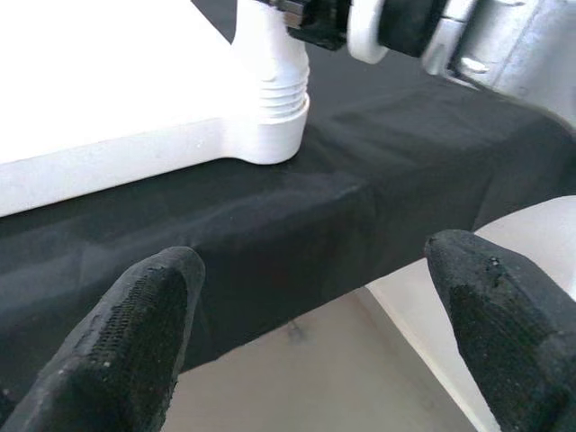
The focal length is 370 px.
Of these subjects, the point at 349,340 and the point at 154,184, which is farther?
the point at 349,340

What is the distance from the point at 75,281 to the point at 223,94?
0.135 metres

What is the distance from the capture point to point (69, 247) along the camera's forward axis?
7.43 inches

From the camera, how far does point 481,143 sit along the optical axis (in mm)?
274

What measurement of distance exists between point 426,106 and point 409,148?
63mm

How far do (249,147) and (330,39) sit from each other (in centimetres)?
9.1

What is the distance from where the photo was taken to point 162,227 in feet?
0.660

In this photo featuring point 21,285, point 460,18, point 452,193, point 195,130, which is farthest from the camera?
point 452,193

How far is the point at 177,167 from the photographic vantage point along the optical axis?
0.756 feet

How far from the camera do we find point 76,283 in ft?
0.579

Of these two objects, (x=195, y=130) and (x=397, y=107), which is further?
(x=397, y=107)

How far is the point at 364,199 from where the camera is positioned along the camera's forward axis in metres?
0.236

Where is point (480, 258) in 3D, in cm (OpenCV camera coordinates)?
(4.1, 0.9, 7.8)

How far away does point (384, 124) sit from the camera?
0.282 meters

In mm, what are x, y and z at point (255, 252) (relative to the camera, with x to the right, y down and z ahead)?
(-20, 21, 212)

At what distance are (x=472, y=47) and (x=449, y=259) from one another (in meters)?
0.089

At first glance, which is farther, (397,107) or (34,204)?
(397,107)

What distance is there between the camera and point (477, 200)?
0.291m

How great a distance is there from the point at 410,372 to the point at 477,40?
0.835 m

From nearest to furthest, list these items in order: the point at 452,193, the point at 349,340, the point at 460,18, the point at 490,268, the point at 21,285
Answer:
the point at 490,268
the point at 460,18
the point at 21,285
the point at 452,193
the point at 349,340

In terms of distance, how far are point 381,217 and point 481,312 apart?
17.9 cm

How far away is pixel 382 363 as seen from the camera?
830mm

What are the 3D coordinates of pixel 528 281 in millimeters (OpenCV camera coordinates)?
(44, 12, 67)
